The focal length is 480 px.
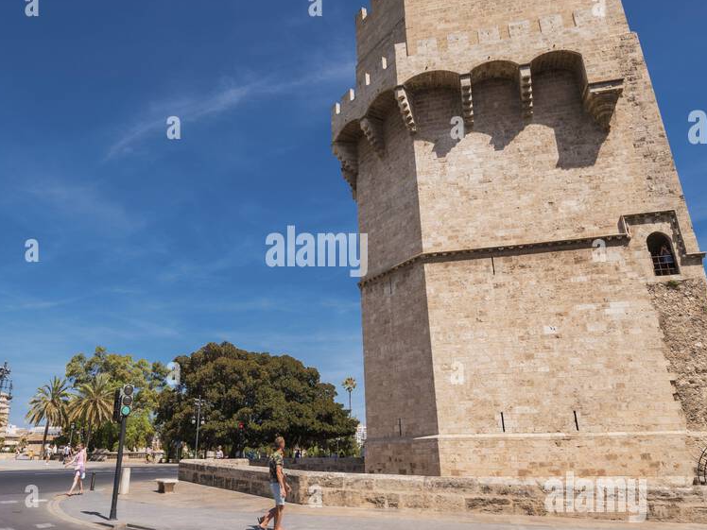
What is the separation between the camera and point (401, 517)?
409 inches

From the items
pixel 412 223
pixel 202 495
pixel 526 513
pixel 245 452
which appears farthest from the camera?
pixel 245 452

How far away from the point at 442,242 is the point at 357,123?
6.46 m

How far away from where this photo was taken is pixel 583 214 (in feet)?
53.9

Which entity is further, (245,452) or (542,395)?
(245,452)

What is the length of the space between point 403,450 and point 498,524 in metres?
6.19

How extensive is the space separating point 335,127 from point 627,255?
11971 mm

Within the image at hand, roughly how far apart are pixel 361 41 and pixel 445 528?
19.9 m

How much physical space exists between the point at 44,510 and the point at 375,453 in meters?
10.3

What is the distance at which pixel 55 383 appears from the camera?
50.0 m

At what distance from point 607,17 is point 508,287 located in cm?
1011

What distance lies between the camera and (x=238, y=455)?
39.9m

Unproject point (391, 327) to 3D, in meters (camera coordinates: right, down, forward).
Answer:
(1.31, 2.32, 17.49)

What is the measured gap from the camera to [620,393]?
14.4 metres

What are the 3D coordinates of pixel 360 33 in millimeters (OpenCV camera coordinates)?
(185, -10287, 22298)

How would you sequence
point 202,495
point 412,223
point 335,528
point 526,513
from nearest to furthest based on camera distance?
1. point 335,528
2. point 526,513
3. point 202,495
4. point 412,223

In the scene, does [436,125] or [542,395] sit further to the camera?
[436,125]

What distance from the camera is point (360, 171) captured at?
68.5ft

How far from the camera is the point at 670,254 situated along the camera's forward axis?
52.4 ft

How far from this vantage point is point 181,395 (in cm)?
3940

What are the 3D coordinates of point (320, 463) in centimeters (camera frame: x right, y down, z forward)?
(-161, 934, 2184)

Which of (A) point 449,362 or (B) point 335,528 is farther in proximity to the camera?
(A) point 449,362

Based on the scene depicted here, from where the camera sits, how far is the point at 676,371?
48.1 feet
